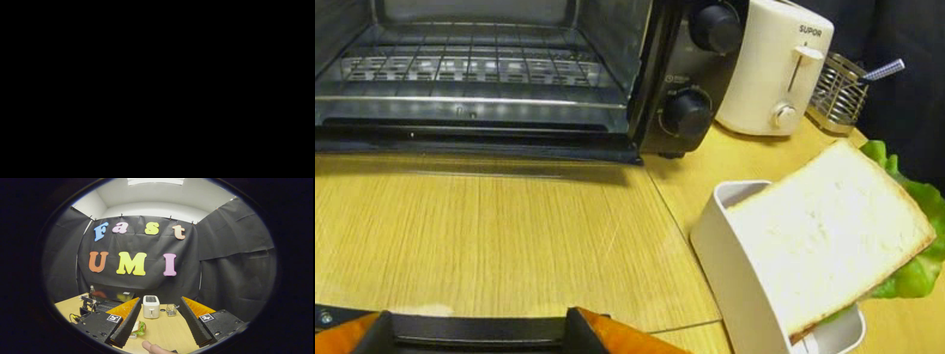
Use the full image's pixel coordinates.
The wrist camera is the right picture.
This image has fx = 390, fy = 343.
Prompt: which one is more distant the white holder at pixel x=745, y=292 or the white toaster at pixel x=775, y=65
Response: It's the white toaster.

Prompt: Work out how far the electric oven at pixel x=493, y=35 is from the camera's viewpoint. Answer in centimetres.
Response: 35.8 cm, roughly.

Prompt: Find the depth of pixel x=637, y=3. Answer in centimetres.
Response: 24.0 cm from the camera.

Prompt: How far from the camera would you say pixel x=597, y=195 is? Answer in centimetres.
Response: It's 26.5 cm away.

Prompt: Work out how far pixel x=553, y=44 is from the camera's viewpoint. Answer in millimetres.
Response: Approximately 369 mm.

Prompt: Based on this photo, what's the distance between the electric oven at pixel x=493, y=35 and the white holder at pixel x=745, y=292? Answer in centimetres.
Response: I'd say 35.4 cm.

